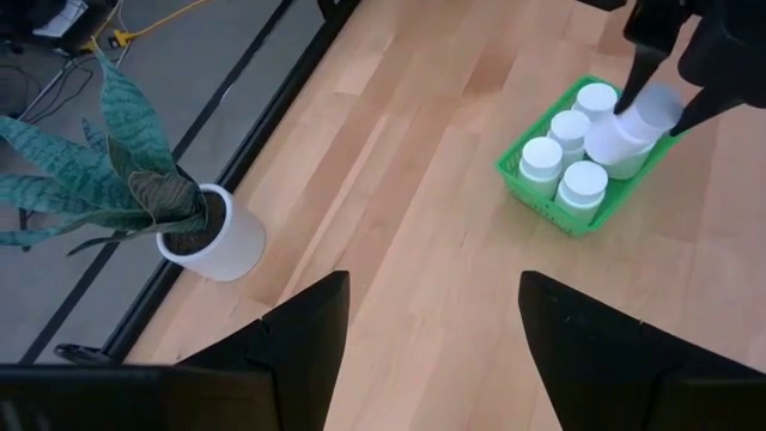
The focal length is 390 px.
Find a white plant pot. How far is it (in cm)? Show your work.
Pixel: (220, 235)
Edge pixels: (189, 269), (245, 206)
Size in the image = √((245 − 189)² + (269 − 206)²) = 84 px
True size ≈ 9.2 cm
Depth = focal length × true size ÷ size in the image = 390 × 9.2 ÷ 84 = 42.7 cm
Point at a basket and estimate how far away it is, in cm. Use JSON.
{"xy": [572, 220], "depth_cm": 35.9}
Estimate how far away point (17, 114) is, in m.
2.38
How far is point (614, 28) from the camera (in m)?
0.51
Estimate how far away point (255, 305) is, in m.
0.44
